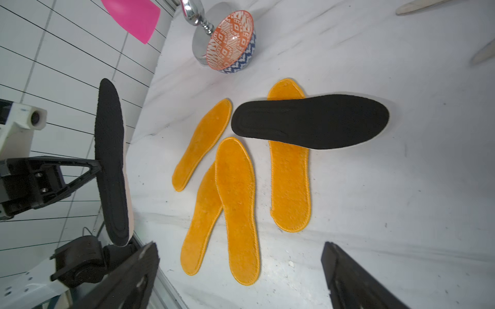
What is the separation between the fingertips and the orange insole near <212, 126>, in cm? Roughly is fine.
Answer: 33 cm
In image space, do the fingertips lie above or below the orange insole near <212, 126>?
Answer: below
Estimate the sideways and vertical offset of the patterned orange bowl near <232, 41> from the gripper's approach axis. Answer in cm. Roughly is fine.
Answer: left: 2 cm, up: 13 cm
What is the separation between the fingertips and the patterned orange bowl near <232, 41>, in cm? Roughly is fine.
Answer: 41 cm
